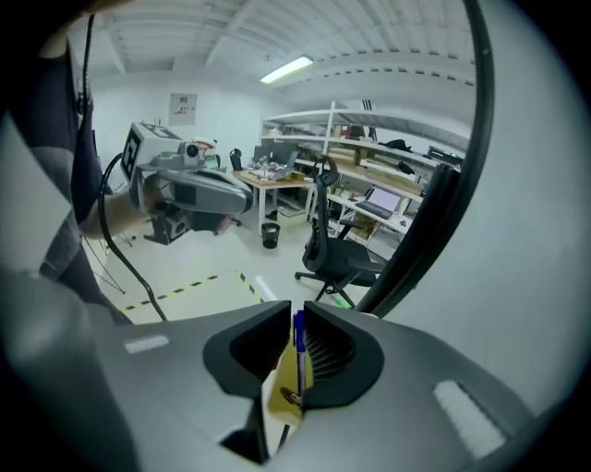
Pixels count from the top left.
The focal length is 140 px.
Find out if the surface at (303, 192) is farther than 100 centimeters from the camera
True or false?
True.
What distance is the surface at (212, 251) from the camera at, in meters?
1.503 meters.
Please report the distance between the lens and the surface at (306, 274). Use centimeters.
130.6 centimeters.
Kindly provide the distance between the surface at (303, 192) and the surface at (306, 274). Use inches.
66.4 inches.
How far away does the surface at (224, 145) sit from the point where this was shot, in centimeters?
233.6 centimeters.
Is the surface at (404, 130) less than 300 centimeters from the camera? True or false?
True.
